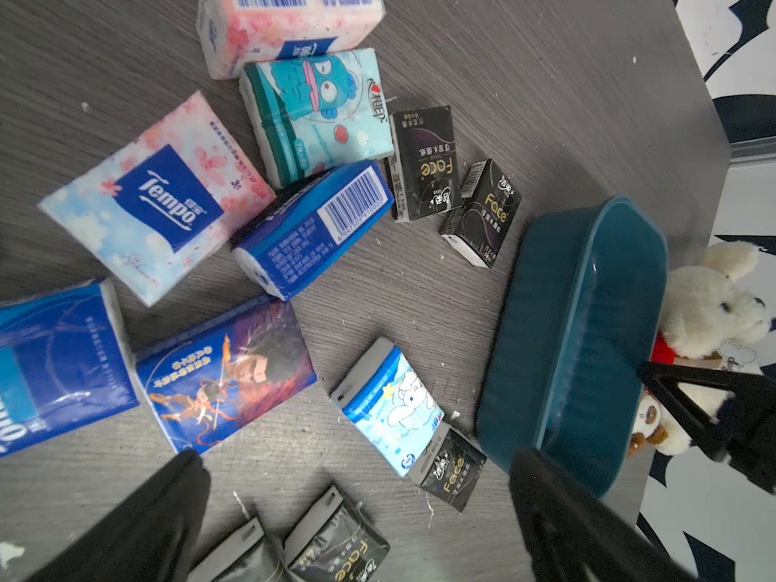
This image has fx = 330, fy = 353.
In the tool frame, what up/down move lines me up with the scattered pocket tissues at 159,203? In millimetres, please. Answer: up: 55 mm
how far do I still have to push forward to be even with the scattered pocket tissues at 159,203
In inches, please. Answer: 3 in
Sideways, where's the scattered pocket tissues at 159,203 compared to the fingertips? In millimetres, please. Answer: left: 79 mm
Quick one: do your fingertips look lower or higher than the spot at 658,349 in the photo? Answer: lower
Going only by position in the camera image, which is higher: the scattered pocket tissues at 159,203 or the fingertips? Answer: the scattered pocket tissues at 159,203
